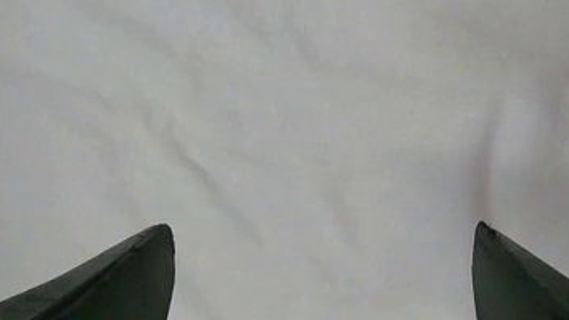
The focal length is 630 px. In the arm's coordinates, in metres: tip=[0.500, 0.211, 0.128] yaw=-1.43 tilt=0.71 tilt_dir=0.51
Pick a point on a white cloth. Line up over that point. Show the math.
White cloth: pixel (95, 32)
Where the gripper would land: (415, 151)
Error right in the image ≈ -0.145 m
Error up in the image ≈ 0.047 m
Image right, in the arm's axes = (cos(yaw), sin(yaw)) = (cos(-1.43), sin(-1.43)) = (0.140, -0.990)
Image up, in the arm's axes = (-sin(yaw), cos(yaw)) = (0.990, 0.140)
Move = error right × image right + error up × image up = -0.145 × (0.140, -0.990) + 0.047 × (0.990, 0.140) = (0.026, 0.150) m
Target = tip + move = (0.500, 0.211) + (0.026, 0.150) = (0.526, 0.361) m
Distance to move = √(0.026² + 0.150²) = 0.152 m
Lined up before moving (within 0.02 m)? 0.152 ≥ 0.02, so no
